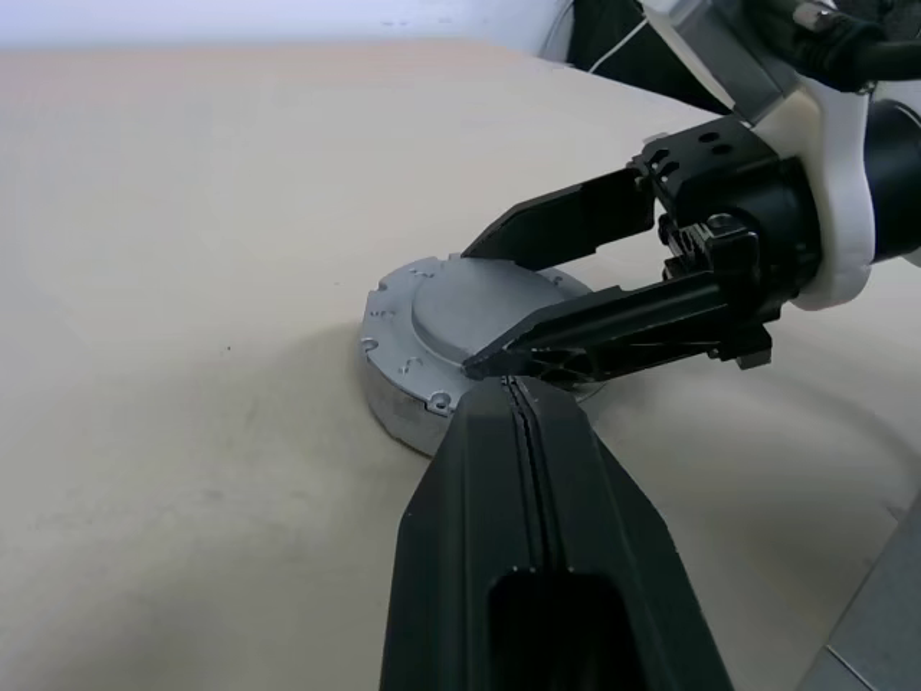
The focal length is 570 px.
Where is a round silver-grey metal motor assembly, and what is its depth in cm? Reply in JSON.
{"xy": [433, 313], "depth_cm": 18.9}
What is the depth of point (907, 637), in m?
0.163
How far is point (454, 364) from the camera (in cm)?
17.9
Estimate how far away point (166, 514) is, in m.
0.159
